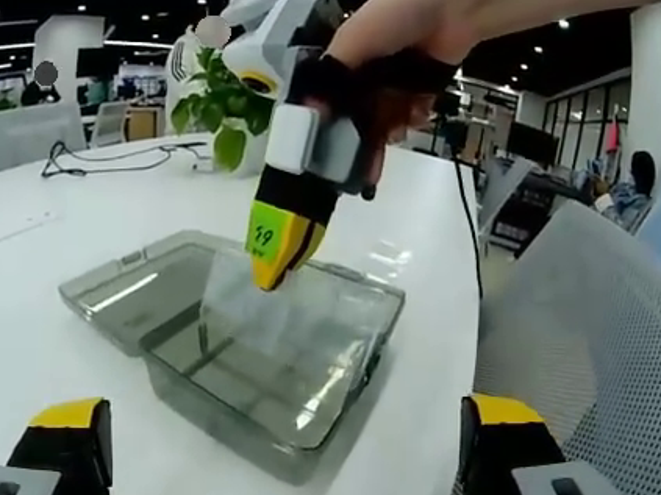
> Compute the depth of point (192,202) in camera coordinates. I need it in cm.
50.4 cm
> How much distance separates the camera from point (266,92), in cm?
20.5 cm
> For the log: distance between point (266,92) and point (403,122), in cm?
9.4 cm
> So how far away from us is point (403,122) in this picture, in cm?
19.1 cm
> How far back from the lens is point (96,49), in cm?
245.6 cm
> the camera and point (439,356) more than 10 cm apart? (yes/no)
yes
